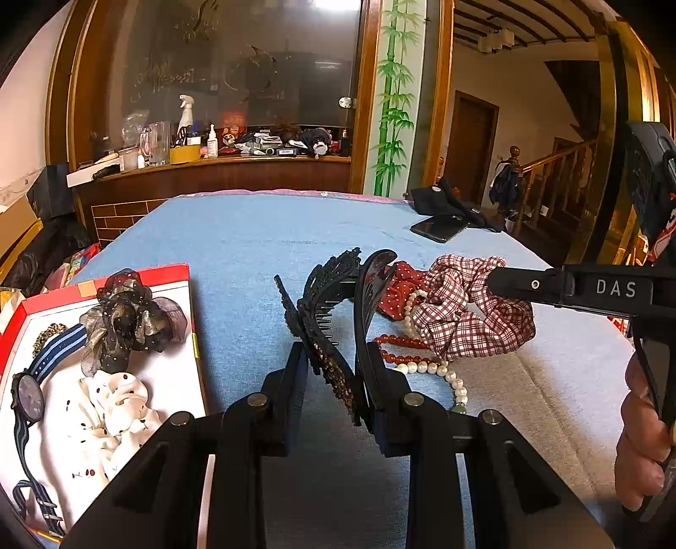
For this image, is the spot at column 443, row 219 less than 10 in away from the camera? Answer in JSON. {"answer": false}
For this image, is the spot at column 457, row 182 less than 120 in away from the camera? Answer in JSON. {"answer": false}
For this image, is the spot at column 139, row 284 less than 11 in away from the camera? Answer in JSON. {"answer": true}
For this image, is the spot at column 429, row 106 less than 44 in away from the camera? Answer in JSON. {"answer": true}
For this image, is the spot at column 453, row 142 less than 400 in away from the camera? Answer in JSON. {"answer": true}
